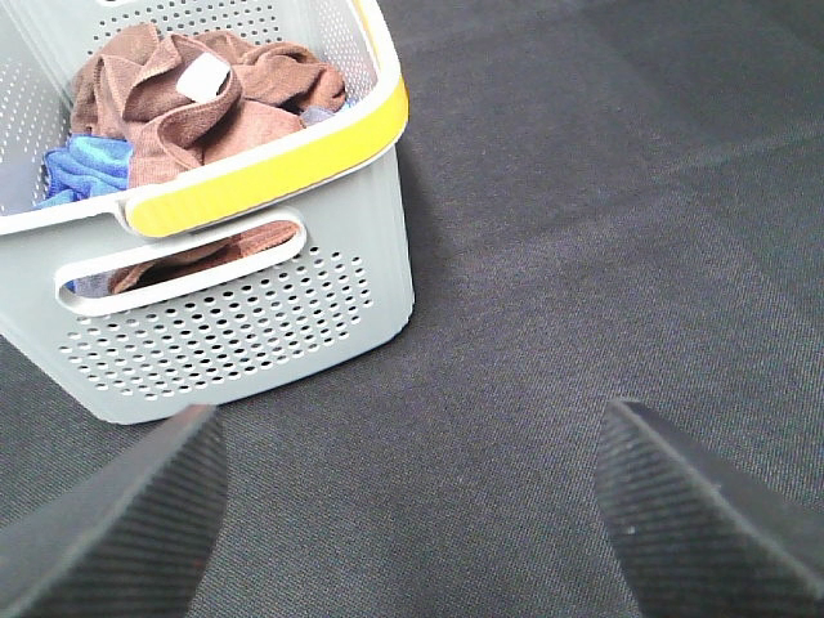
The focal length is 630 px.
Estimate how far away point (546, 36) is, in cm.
67.4
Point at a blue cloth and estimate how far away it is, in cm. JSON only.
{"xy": [81, 169], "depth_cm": 47.4}
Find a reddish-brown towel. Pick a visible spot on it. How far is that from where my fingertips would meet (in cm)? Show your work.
Where the fingertips would meet: pixel (409, 447), depth ~ 12.1 cm
Reddish-brown towel: pixel (207, 97), depth ~ 44.8 cm
Forward = object depth - fingertip depth = 44.8 - 12.1 = 32.7 cm
Right of the fingertips ~ -14.1 cm
Down from the fingertips ~ -16.0 cm
Distance = sqrt(forward**2 + right**2 + down**2) = sqrt(32.7**2 + (-14.1)**2 + (-16.0)**2) = 39.0 cm
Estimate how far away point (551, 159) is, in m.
0.549
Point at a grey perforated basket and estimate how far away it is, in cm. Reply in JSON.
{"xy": [259, 335], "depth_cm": 38.1}
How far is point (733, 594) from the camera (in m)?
0.077
